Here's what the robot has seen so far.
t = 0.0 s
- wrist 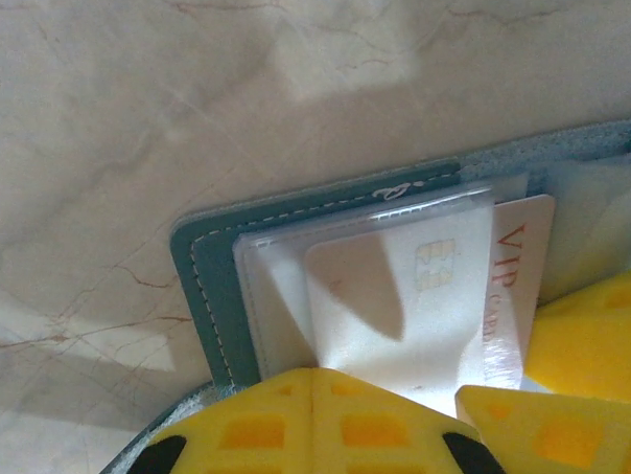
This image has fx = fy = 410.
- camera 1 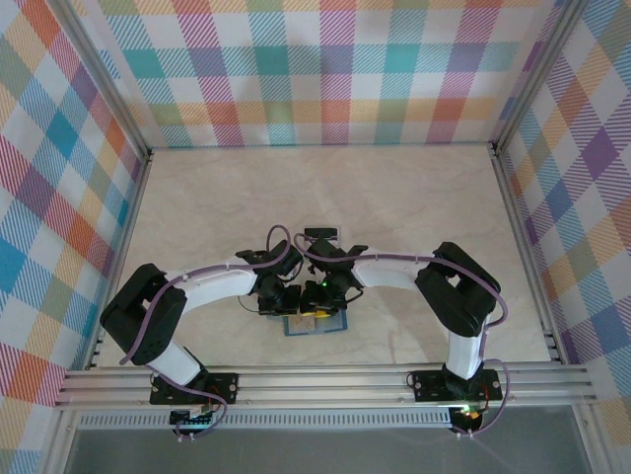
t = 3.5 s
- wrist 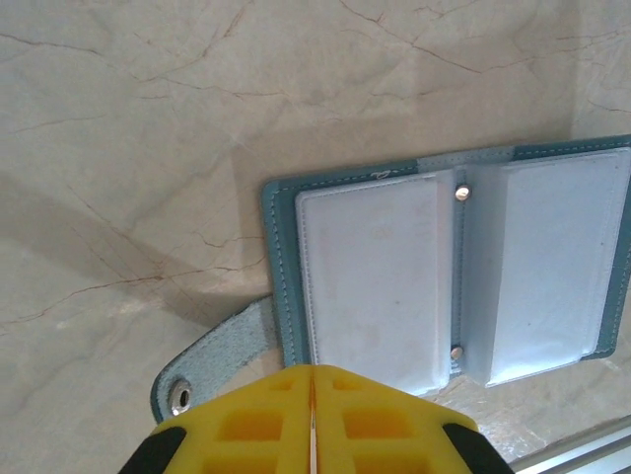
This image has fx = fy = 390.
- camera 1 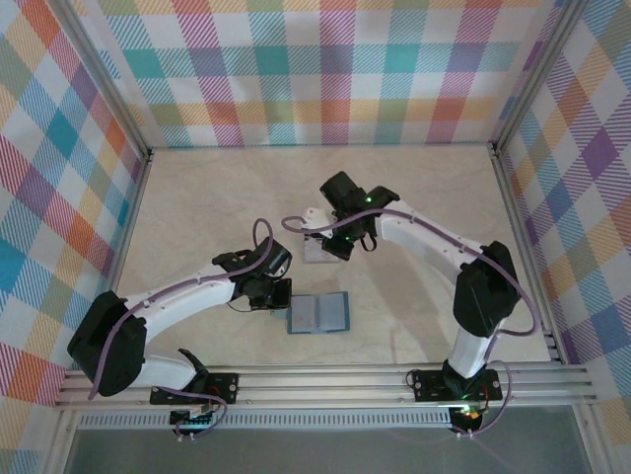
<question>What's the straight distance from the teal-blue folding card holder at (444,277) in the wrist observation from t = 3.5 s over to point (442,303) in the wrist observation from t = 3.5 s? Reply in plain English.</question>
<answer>Just about 1.1 centimetres.</answer>
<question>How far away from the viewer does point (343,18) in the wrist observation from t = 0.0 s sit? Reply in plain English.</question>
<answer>About 6.7 centimetres from the camera.</answer>
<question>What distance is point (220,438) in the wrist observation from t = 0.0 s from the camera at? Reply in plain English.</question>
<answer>The camera is 6.4 centimetres from point (220,438) in the wrist observation from t = 0.0 s.</answer>
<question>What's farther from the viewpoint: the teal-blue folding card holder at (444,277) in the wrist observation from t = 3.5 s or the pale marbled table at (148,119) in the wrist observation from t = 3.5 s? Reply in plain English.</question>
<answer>It would be the teal-blue folding card holder.</answer>
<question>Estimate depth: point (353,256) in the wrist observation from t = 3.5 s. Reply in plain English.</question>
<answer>I'd say 13.4 centimetres.</answer>
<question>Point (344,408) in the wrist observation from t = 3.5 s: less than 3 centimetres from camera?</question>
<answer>no</answer>
